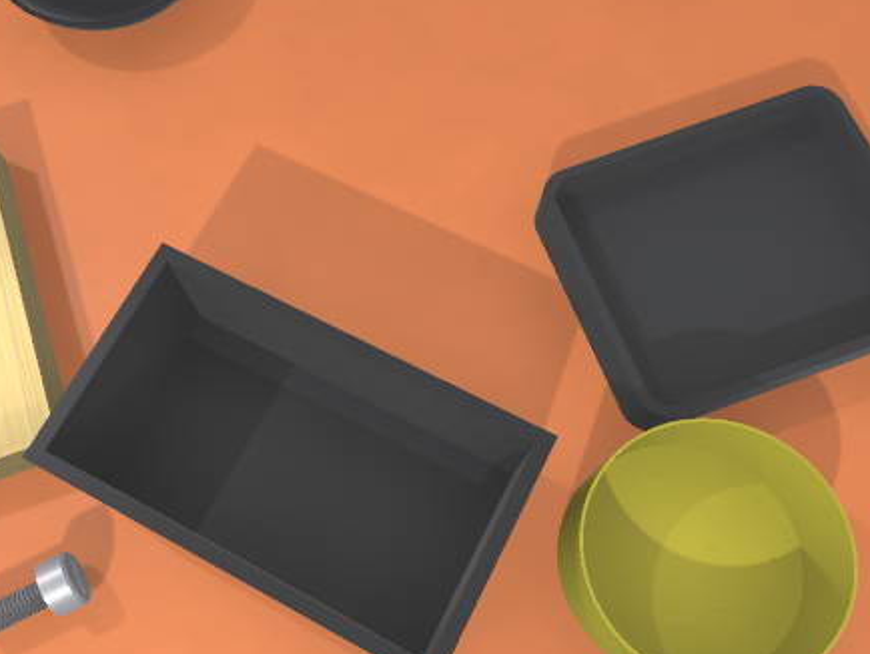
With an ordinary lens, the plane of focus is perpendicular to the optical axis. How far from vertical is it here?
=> 68 degrees
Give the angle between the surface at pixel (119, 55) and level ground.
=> 0 degrees
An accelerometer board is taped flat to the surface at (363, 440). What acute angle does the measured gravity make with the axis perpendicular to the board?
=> 0 degrees
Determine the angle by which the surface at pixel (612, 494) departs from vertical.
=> 90 degrees
